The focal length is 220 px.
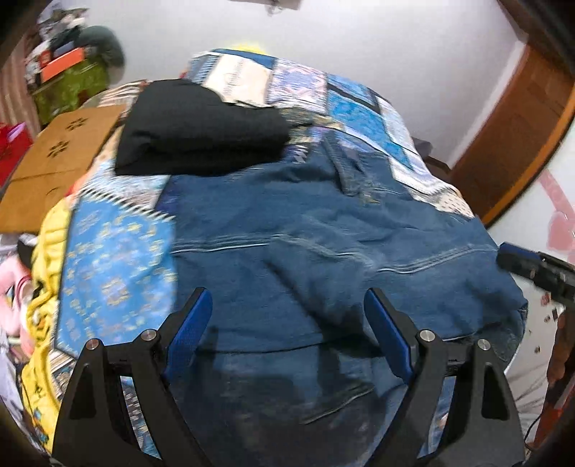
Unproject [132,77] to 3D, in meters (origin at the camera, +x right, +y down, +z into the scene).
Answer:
(-1.065, -1.057, 0.931)

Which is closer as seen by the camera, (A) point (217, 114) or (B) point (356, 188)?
(A) point (217, 114)

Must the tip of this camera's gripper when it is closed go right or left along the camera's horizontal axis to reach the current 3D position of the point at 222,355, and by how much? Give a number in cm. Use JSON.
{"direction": "left", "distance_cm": 5.3}

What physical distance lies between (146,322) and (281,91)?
602 mm

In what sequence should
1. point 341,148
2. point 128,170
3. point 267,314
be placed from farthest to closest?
point 341,148
point 128,170
point 267,314

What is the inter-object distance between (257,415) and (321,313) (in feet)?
0.323

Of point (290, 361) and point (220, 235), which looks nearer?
point (290, 361)

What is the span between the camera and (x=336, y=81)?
590mm

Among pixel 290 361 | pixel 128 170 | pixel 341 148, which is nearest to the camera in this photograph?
pixel 290 361

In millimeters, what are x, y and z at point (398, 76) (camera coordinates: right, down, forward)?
(790, -1118, 1152)

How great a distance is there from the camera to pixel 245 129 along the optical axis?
9.88 inches

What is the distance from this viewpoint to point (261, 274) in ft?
0.648

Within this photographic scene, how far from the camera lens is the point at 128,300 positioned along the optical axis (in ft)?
0.581

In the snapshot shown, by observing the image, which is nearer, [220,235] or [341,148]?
[220,235]

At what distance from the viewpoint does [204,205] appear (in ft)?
0.801

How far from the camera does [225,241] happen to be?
0.715 feet

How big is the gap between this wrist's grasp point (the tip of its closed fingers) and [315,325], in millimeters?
67

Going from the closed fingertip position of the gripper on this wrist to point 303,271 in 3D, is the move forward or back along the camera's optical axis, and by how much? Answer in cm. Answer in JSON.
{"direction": "forward", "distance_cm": 6.7}

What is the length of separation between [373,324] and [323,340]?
3.24 inches

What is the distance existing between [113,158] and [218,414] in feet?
1.028

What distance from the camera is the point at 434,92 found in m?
1.213

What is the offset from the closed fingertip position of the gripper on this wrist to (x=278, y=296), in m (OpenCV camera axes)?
(-0.009, 0.021, 0.054)

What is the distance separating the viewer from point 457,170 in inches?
66.10

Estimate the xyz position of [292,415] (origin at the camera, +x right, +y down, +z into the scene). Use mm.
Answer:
(3, 117, 105)

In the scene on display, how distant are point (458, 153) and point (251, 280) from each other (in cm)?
245.4

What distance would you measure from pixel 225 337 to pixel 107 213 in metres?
0.197

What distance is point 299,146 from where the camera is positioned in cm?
34.3
